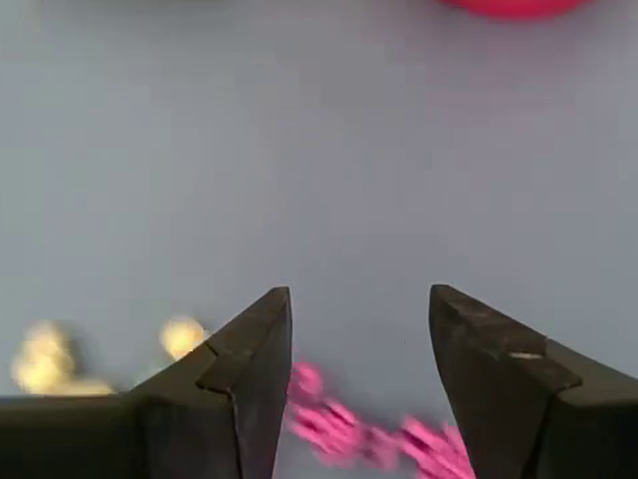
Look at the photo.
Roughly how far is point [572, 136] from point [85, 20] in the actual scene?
22.3 centimetres
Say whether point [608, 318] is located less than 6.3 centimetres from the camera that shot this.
no
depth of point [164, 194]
18.3 centimetres
